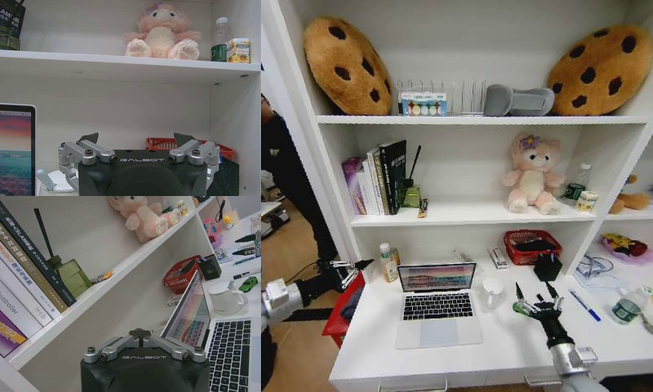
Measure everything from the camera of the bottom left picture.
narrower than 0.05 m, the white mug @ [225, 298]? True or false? False.
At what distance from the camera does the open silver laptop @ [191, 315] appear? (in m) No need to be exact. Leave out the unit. 0.43
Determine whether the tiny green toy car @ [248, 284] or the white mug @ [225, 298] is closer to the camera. white mug
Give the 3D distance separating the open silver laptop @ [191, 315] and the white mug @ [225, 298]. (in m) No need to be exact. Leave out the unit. 0.19
